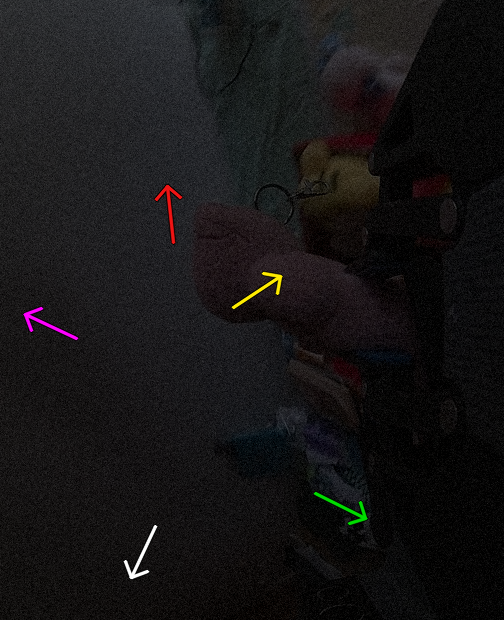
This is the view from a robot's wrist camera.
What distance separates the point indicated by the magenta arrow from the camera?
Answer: approximately 21.8 inches
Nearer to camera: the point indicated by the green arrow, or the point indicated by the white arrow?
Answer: the point indicated by the green arrow
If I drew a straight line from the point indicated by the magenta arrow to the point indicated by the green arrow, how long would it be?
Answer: approximately 35.9 inches
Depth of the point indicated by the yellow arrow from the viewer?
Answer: approximately 4.8 inches
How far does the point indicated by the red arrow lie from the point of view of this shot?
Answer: approximately 24.5 inches
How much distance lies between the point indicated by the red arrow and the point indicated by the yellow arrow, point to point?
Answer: approximately 22.6 inches
